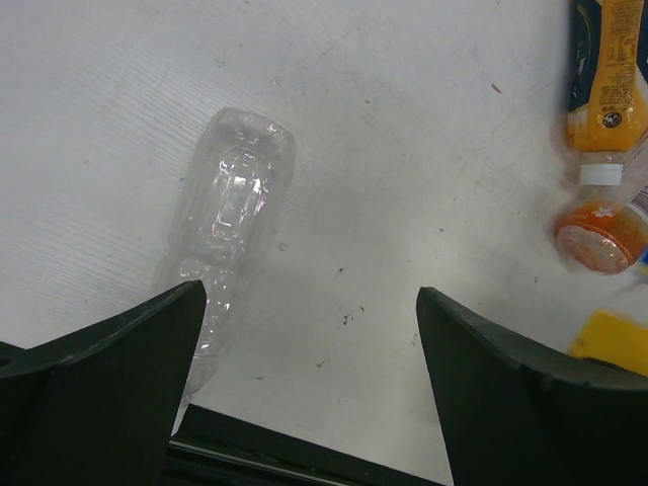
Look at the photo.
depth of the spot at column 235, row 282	29.7 cm
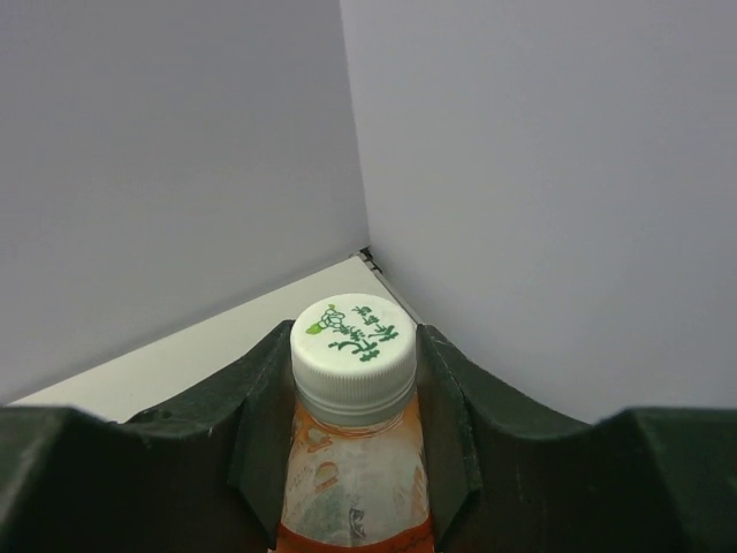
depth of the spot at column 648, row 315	37.9 cm
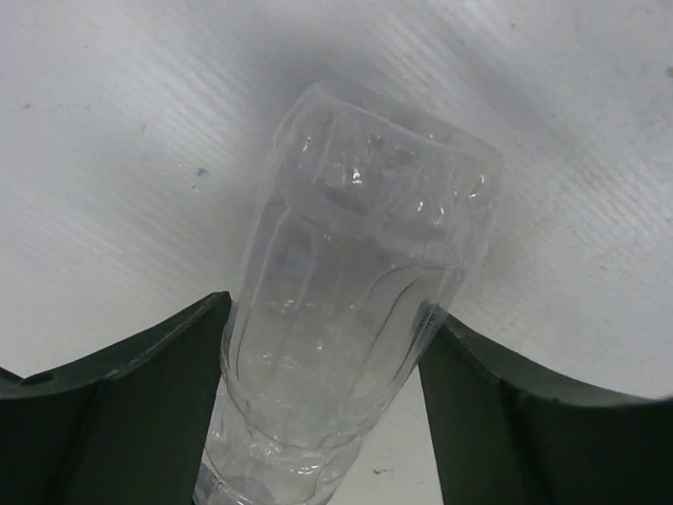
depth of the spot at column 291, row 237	13.6 cm
